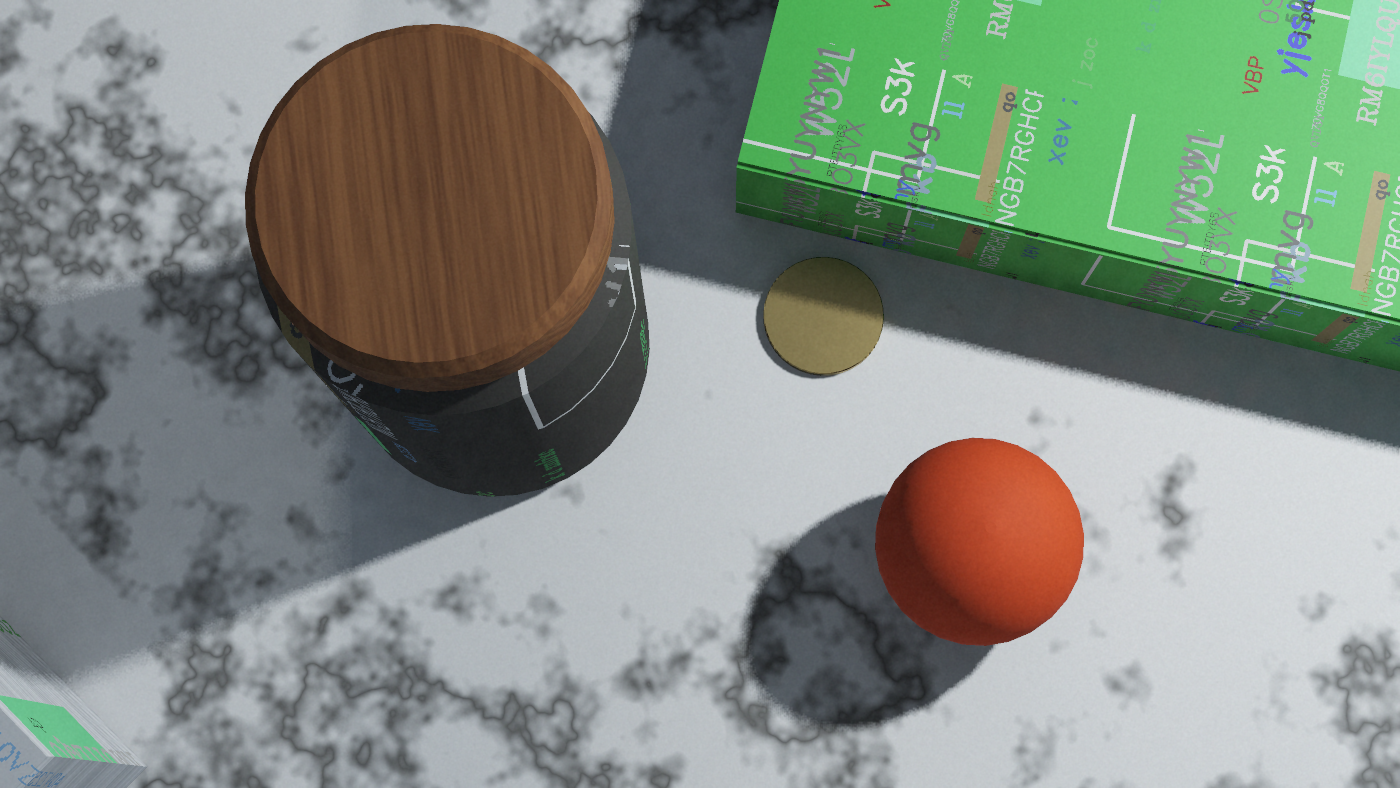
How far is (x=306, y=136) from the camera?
13.81 inches

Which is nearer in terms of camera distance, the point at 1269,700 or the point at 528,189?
the point at 528,189

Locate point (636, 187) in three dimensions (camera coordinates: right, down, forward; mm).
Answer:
(-13, -43, 469)

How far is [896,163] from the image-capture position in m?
0.43

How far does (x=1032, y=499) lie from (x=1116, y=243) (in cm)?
5.3

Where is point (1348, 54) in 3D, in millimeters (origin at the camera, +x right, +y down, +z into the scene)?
(126, -66, 438)

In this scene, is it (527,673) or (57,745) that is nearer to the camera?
(57,745)

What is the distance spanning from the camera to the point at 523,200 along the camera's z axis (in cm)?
34.9

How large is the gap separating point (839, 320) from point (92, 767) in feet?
0.56

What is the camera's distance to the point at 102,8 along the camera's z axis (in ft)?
1.57

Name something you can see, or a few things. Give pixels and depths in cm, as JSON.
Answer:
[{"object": "coin", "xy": [823, 316], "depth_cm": 46.1}, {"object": "jar", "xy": [453, 256], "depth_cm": 34.7}]

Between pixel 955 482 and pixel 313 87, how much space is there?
0.14m

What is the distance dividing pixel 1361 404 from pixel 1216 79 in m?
0.07

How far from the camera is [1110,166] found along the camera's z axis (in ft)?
1.42

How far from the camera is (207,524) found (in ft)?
1.50

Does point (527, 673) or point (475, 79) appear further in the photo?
point (527, 673)

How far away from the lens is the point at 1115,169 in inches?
17.09

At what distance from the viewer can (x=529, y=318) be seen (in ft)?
1.13
